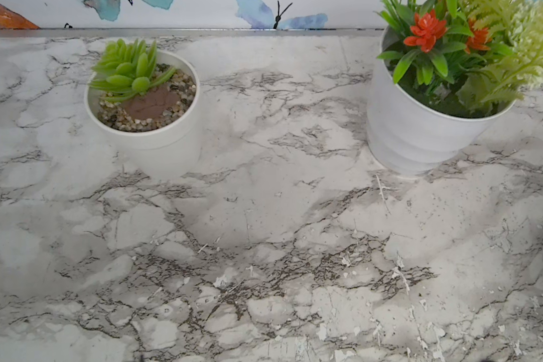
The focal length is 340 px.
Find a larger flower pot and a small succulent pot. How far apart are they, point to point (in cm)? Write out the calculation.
Larger flower pot: pixel (415, 138), depth: about 30.8 cm
Small succulent pot: pixel (159, 140), depth: about 28.3 cm
Difference across the image: about 22.4 cm
Depth difference = 30.8 - 28.3 = 2.5 cm
Straight-line distance = sqrt(difference across the image^2 + depth difference^2) = sqrt(22.4^2 + 2.5^2) = 22.5 cm
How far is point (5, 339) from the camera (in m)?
0.268
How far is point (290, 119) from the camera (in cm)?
39.7
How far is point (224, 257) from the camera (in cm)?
31.7
